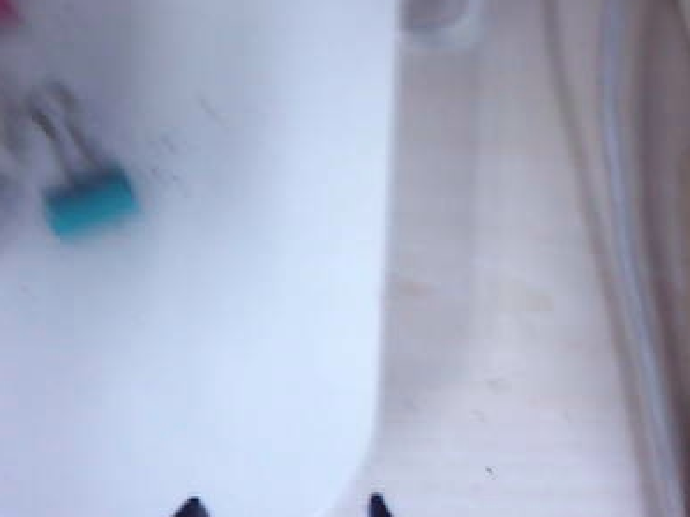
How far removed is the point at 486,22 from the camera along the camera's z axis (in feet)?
1.140

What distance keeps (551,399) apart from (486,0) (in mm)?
174

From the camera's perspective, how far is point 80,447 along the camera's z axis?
251 mm

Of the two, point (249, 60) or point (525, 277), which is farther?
point (525, 277)

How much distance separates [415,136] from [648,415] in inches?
5.96

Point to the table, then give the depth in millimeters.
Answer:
(233,357), 259 millimeters

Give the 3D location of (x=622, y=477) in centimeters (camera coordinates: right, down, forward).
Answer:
(11.3, 8.9, 33.3)

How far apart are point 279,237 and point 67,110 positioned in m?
0.080

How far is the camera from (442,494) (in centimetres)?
32.2

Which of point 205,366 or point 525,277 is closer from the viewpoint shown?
point 205,366

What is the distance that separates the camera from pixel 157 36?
0.267 m

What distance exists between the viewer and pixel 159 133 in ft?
0.865

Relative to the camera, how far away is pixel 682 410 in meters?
0.341

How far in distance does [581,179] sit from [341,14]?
13.6 cm

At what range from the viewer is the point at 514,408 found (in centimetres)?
33.0

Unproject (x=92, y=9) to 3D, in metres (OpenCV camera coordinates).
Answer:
(-0.084, -0.083, 0.266)

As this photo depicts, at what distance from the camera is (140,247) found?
0.850 ft
